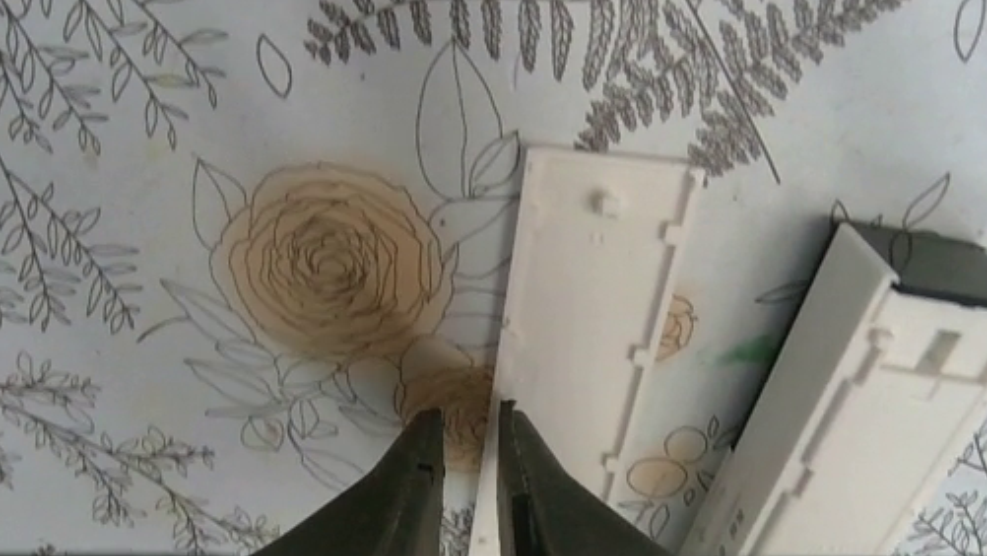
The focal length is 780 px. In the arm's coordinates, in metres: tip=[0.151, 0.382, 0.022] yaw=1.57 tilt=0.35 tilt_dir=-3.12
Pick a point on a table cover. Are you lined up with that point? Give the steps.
Table cover: at (83, 142)
Spot straight below the gripper: (470, 410)
Offset right in the image ≈ -0.063 m
Offset up in the image ≈ 0.055 m
Image right, in the arm's axes = (cos(yaw), sin(yaw)) = (cos(1.57), sin(1.57)) = (0.001, 1.000)
Image up, in the arm's axes = (-sin(yaw), cos(yaw)) = (-1.000, 0.001)
Move = offset right × image right + offset up × image up = -0.063 × (0.001, 1.000) + 0.055 × (-1.000, 0.001) = (-0.055, -0.063) m
Goal = tip + move = (0.151, 0.382) + (-0.055, -0.063) = (0.096, 0.319) m
Length of the move = √((-0.055)² + (-0.063)²) = 0.084 m
Lined up (within 0.02 m)? 0.084 ≥ 0.02, so no
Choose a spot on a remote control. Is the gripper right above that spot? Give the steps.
Remote control: at (871, 418)
Spot straight below the gripper: (470, 410)
Offset right in the image ≈ 0.066 m
Offset up in the image ≈ 0.016 m
Image right, in the arm's axes = (cos(yaw), sin(yaw)) = (cos(1.57), sin(1.57)) = (0.001, 1.000)
Image up, in the arm's axes = (-sin(yaw), cos(yaw)) = (-1.000, 0.001)
Move = offset right × image right + offset up × image up = 0.066 × (0.001, 1.000) + 0.016 × (-1.000, 0.001) = (-0.016, 0.066) m
Goal = tip + move = (0.151, 0.382) + (-0.016, 0.066) = (0.135, 0.448) m
Length of the move = √((-0.016)² + 0.066²) = 0.068 m
Lined up (within 0.02 m)? 0.068 ≥ 0.02, so no
